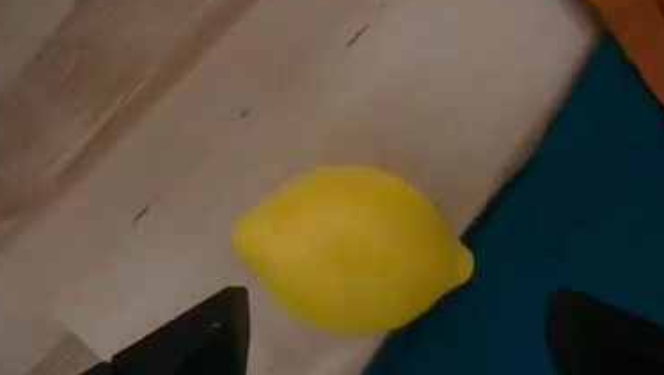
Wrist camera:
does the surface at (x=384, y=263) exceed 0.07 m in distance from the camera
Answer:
Yes
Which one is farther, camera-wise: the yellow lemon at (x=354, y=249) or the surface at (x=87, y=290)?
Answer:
The surface at (x=87, y=290)
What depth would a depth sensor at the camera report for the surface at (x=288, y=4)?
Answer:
0.160 m
